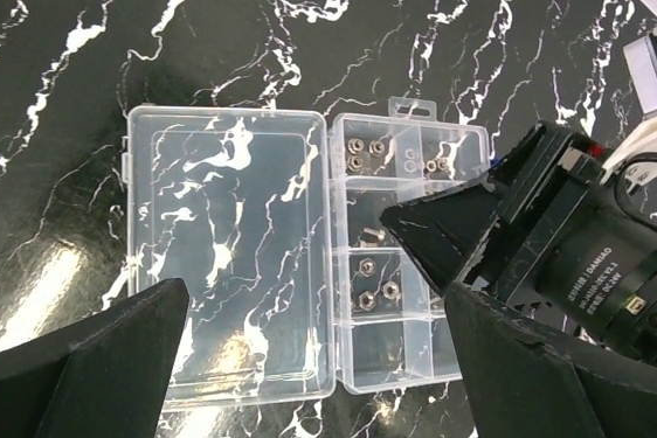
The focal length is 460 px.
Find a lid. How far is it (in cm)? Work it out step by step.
Position in the image: (228, 183)
Edge pixels: (223, 108), (233, 403)
Span in pixels = sqrt((233 - 223)**2 + (403 - 108)**2) = 295 px
Physical span ~ 21.0 cm
Depth = focal length * physical span / span in pixels = 460 * 21.0 / 295 = 32.7 cm
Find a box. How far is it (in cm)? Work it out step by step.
Position in the image: (256, 207)
Edge pixels: (303, 110), (312, 398)
Span in pixels = sqrt((312 - 303)**2 + (398 - 110)**2) = 288 px
Physical span ~ 21.3 cm
Depth = focal length * physical span / span in pixels = 460 * 21.3 / 288 = 34.0 cm
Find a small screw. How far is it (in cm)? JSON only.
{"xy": [365, 265], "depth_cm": 36.2}
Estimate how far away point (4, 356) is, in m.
0.083
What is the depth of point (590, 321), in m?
0.204
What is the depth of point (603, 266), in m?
0.198
